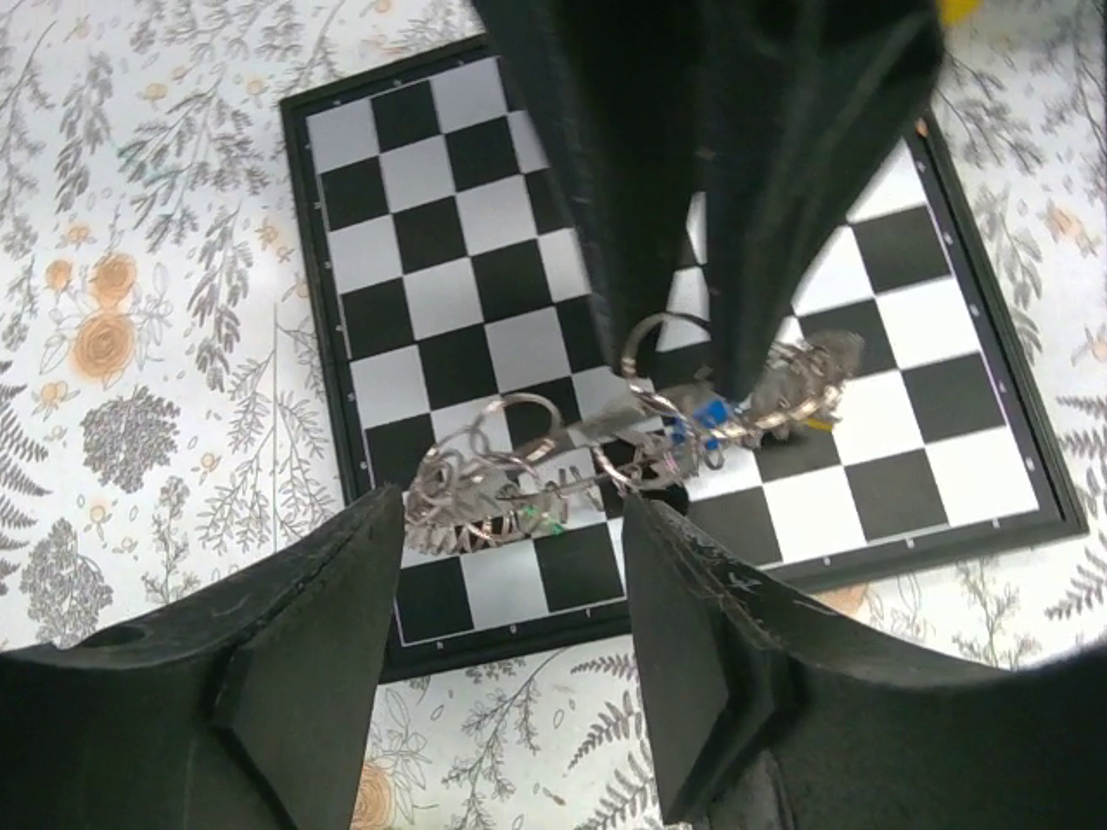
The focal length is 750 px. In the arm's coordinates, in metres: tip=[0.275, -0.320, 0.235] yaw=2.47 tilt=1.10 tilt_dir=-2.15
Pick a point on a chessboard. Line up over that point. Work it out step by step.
Chessboard: at (450, 293)
Where the gripper would land: (596, 555)
Error right in the picture ≈ -0.070 m
Error up in the picture ≈ 0.130 m
Picture right, in the arm's axes = (cos(yaw), sin(yaw)) = (cos(2.47), sin(2.47)) = (-0.783, 0.622)
Picture up, in the arm's axes = (-sin(yaw), cos(yaw)) = (-0.622, -0.783)
Move = error right × picture right + error up × picture up = -0.070 × (-0.783, 0.622) + 0.130 × (-0.622, -0.783) = (-0.026, -0.145) m
Target = tip + move = (0.275, -0.320) + (-0.026, -0.145) = (0.249, -0.465) m
Length of the move = √((-0.026)² + (-0.145)²) = 0.147 m
Lined up already (within 0.02 m)? 0.147 ≥ 0.02, so no
